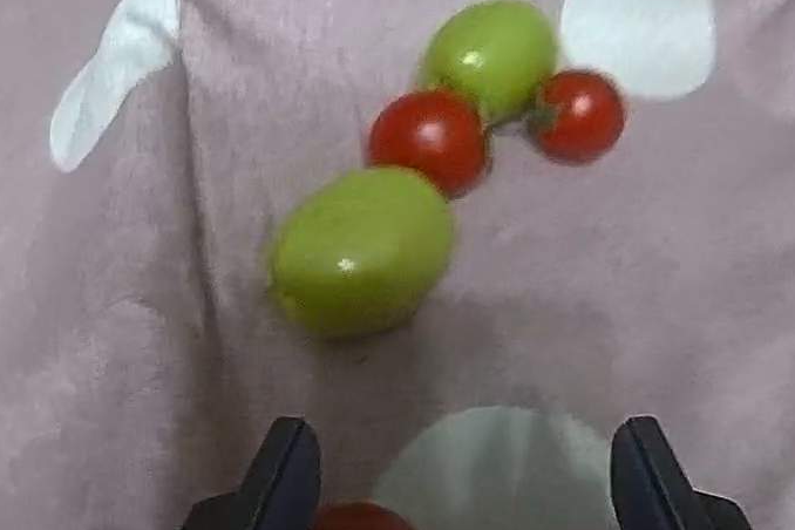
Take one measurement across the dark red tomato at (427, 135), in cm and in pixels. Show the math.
Actual span ≈ 3.2 cm
Endpoints: (379, 115), (488, 161)
Span in the image = √((488 - 379)² + (161 - 115)²) = 118 px
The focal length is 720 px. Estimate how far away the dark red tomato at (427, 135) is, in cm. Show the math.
Distance = focal length × actual span / span in the image = 720 × 3.2 / 118 = 19.5 cm
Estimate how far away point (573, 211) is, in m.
0.207
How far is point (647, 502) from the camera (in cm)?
9.5
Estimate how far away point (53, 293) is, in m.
0.150
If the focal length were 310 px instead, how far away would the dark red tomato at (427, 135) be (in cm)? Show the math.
Distance = focal length × actual span / span in the image = 310 × 3.2 / 118 = 8.4 cm
